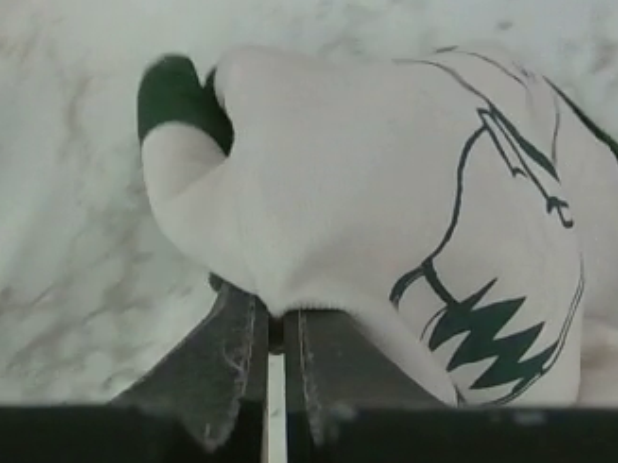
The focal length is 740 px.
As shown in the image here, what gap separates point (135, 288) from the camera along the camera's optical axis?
0.473 meters

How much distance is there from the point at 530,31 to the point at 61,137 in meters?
0.332

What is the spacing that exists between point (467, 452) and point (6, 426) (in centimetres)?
2.1

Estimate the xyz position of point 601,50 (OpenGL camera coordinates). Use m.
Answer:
(0.197, 0.122, -0.492)

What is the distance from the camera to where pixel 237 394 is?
3.20 inches

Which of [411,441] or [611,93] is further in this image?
[611,93]

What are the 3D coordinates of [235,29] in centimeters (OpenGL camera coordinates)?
(-5.3, 14.5, -51.9)

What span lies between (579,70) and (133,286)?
0.325 meters

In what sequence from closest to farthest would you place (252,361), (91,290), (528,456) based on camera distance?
(528,456), (252,361), (91,290)

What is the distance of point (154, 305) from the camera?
0.469 metres

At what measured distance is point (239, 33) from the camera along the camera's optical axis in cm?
51.8

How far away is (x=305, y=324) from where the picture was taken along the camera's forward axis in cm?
10.6

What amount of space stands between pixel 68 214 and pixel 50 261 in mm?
33

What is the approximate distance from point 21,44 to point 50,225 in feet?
0.479

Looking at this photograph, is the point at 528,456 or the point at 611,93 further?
the point at 611,93

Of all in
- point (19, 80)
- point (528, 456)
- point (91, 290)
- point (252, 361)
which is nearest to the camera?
point (528, 456)

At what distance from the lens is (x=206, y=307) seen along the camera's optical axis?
0.466 m

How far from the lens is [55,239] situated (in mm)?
486

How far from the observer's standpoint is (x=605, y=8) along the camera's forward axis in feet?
1.642

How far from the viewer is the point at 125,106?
0.509 metres

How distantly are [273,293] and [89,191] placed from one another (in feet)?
1.329

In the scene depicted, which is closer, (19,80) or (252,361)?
(252,361)

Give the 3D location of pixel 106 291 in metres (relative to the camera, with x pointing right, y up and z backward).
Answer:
(-0.129, -0.038, -0.474)
